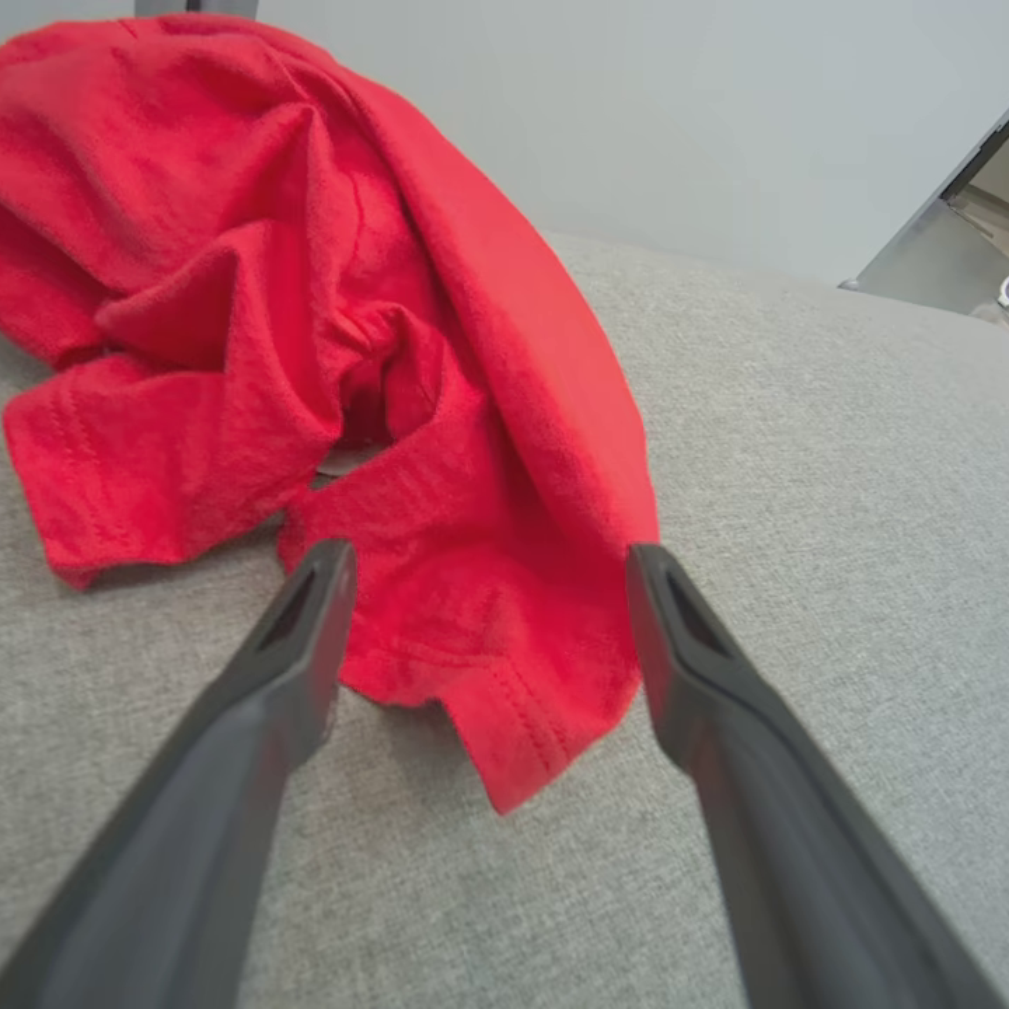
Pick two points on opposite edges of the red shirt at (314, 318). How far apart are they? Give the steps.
Physical span ~ 13.6 cm
Edge pixels: (187, 561), (422, 114)
Span in pixels = sqrt((422 - 187)**2 + (561 - 114)**2) = 505 px
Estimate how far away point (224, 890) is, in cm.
6.6
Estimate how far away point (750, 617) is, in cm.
24.7
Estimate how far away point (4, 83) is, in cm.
17.6
